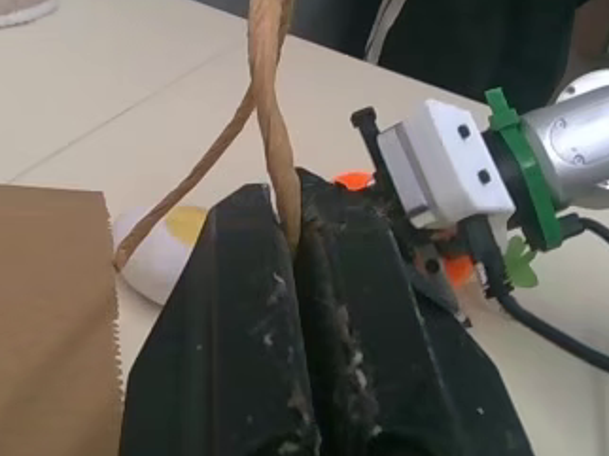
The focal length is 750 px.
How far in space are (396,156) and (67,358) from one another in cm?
21.3

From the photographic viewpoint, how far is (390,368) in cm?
6.3

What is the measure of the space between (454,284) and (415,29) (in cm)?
66.4

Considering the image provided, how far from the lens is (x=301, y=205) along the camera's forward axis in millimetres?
78

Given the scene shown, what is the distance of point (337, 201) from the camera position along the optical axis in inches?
3.16

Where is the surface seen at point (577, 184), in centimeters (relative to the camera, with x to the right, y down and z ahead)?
(11.9, -2.0, 33.9)

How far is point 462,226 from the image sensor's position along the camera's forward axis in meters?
0.308

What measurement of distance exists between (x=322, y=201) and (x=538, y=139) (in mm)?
279

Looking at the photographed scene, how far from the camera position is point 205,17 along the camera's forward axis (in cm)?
69.0

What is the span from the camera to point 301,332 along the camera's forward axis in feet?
0.241

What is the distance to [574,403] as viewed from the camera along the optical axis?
0.379m

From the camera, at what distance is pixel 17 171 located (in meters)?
0.405

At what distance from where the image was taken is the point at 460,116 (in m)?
0.305

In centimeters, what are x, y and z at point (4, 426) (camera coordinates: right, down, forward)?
(-4.3, 2.9, 10.7)

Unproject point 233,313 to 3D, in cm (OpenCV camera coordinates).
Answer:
(-0.6, 0.7, 6.3)
